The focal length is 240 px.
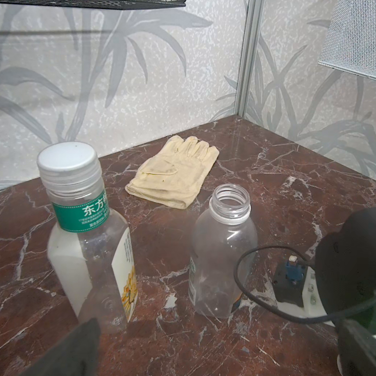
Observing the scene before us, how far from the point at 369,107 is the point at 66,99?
2.333 feet

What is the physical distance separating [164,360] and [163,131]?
557 mm

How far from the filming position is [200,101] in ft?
2.513

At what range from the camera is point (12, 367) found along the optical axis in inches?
10.57

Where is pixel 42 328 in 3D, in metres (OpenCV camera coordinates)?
(-0.166, 0.152, 0.299)

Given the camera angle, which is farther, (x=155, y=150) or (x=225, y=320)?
(x=155, y=150)

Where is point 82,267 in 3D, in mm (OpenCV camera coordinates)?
(-89, 65, 222)

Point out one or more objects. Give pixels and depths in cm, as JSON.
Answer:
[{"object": "open bottle", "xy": [223, 250], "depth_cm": 23.5}]

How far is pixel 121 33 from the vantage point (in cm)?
54.2

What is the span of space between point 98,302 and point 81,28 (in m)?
0.467

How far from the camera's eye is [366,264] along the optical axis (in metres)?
0.118

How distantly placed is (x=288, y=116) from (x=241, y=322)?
0.652m

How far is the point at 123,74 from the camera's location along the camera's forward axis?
579mm

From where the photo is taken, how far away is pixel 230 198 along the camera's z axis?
0.241m

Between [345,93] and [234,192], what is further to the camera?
[345,93]

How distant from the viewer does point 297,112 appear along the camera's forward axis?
736 mm

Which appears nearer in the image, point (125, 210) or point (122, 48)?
point (125, 210)

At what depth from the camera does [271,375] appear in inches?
10.05
